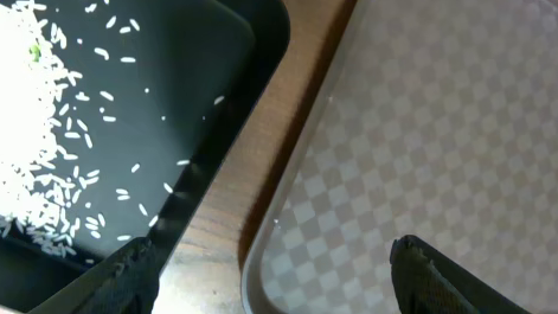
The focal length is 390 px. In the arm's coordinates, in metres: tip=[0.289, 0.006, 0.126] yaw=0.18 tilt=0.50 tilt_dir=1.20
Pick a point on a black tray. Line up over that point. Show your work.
Black tray: pixel (206, 47)
Where the gripper would land: (216, 184)
Gap right in the picture ≈ 0.000 m
Gap up in the picture ≈ 0.071 m
Picture right, in the arm's axes = (cos(yaw), sin(yaw)) = (cos(0.18), sin(0.18)) = (0.984, 0.179)
Picture up, in the arm's axes = (-sin(yaw), cos(yaw)) = (-0.179, 0.984)
Move = gap right × picture right + gap up × picture up = 0.000 × (0.984, 0.179) + 0.071 × (-0.179, 0.984) = (-0.013, 0.070) m
Goal = tip + move = (0.289, 0.006) + (-0.013, 0.070) = (0.276, 0.076) m
Distance to move = √((-0.013)² + 0.070²) = 0.071 m
Lined up before moving (within 0.02 m)? 0.071 ≥ 0.02, so no
